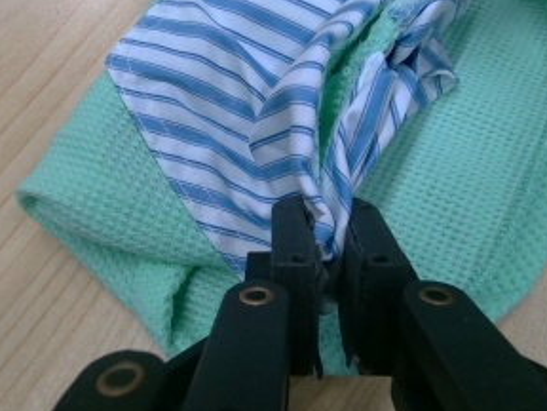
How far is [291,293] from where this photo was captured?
74 millimetres

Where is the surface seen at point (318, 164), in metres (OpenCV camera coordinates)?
(0.010, -0.009, 0.095)

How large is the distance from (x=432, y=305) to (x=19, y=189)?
0.109 m

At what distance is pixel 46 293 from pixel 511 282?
5.23 inches

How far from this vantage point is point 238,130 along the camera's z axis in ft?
0.339

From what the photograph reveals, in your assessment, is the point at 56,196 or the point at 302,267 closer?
the point at 302,267

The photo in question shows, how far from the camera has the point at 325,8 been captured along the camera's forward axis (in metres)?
0.117

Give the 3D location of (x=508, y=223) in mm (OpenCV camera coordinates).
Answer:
(70, 5, 122)

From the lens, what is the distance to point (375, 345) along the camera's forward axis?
3.04 inches

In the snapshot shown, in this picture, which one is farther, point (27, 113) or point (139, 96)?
point (27, 113)

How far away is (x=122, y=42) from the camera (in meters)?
0.109

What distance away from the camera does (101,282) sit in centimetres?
12.1

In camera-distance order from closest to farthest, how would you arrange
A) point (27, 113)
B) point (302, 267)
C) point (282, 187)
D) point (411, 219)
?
point (302, 267), point (282, 187), point (411, 219), point (27, 113)

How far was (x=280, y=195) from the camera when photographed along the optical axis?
0.325ft

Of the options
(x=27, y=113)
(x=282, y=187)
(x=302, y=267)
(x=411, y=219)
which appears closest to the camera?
(x=302, y=267)

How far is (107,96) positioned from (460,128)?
0.107 meters

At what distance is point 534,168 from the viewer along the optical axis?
5.01 inches

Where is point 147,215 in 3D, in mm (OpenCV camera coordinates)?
(-34, 3, 111)

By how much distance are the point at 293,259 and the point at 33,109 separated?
120mm

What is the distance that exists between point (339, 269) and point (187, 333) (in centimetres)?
3.9

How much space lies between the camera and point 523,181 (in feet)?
0.416

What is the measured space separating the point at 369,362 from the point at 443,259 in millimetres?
53

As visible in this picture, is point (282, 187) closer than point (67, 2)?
Yes
